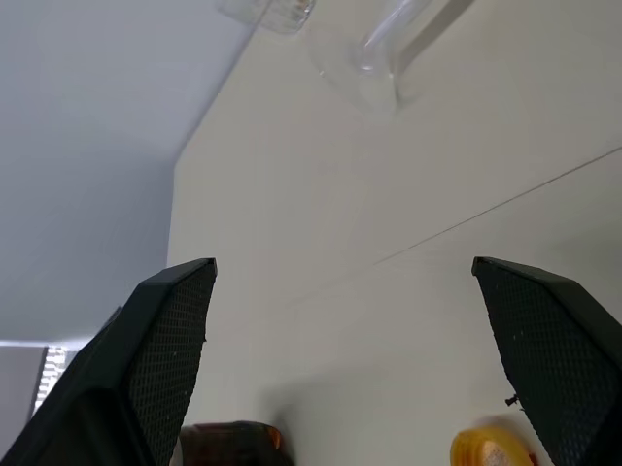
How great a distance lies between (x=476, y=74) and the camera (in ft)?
0.649

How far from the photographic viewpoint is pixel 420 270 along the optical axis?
20.7 centimetres

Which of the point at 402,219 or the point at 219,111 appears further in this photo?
the point at 219,111

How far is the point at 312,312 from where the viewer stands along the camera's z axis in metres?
0.284

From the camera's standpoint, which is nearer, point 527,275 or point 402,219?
point 527,275

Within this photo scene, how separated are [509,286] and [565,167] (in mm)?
98

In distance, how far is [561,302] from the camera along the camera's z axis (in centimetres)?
6.9

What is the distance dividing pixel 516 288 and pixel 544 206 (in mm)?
94

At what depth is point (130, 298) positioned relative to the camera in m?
0.071

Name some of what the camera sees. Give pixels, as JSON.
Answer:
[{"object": "wine glass", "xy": [362, 59]}]

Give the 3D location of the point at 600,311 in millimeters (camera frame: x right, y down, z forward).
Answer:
(52, 14, 68)

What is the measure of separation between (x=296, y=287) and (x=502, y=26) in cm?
21.8

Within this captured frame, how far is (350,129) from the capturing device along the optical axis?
0.280m

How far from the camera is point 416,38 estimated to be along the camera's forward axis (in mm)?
239

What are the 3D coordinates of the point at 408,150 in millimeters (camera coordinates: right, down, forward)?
(59, -51, 230)

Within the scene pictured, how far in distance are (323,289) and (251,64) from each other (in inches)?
13.95

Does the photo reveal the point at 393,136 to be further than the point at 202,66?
No

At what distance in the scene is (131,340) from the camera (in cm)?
6.1
